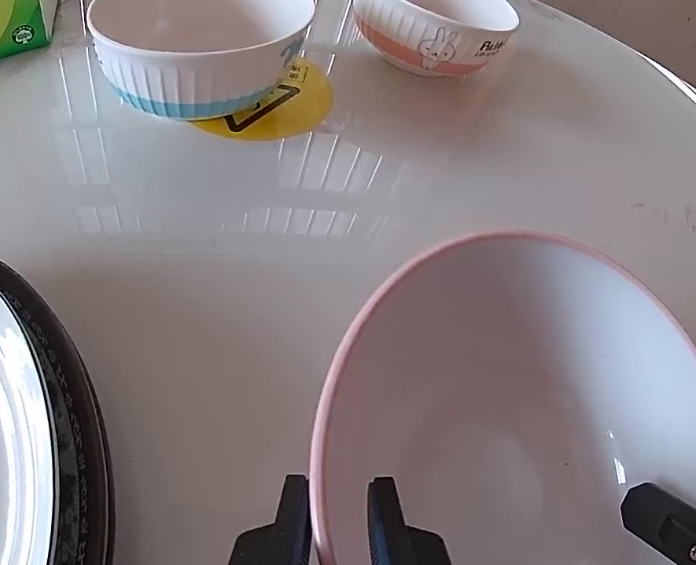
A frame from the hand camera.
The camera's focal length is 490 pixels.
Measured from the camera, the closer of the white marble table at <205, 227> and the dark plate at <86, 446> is the dark plate.
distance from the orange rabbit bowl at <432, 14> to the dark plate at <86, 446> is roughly 27.6 centimetres
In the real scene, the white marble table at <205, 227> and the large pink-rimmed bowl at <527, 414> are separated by 15.9 centimetres, point to point.
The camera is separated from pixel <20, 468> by 11.8 centimetres.
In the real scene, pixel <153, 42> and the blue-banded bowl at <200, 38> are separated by 3.0 centimetres, point to point.
